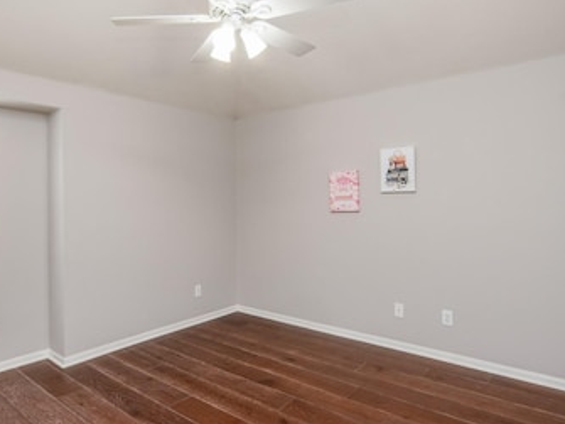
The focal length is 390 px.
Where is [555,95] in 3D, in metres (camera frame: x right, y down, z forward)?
(1.92, -0.85, 3.27)

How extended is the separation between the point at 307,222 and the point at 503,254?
5.77 feet

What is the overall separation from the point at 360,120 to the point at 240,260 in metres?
2.18

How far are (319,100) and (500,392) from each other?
296 centimetres

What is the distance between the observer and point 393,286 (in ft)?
12.8

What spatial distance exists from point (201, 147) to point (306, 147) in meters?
1.19

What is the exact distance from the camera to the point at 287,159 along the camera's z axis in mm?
4553

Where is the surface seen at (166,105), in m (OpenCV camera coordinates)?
(-1.28, -1.14, 4.06)

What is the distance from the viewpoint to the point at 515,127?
3399mm

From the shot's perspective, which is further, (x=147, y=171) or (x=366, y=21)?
(x=147, y=171)

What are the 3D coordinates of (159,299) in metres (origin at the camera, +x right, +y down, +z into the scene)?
(-1.34, 0.93, 3.98)

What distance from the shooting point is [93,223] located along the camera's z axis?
11.0 ft

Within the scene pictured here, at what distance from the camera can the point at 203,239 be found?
4.52 m

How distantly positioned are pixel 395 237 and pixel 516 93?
1453 millimetres

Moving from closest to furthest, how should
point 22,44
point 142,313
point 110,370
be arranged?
point 22,44 < point 110,370 < point 142,313

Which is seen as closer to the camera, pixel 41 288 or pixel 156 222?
pixel 41 288

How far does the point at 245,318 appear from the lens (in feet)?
15.3

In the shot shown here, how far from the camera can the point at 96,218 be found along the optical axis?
11.1 feet

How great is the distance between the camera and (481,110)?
11.5 ft

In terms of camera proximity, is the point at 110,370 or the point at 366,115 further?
the point at 366,115

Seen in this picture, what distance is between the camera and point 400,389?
308 centimetres

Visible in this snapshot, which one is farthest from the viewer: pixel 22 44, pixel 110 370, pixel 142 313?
pixel 142 313

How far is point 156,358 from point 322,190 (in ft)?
7.76
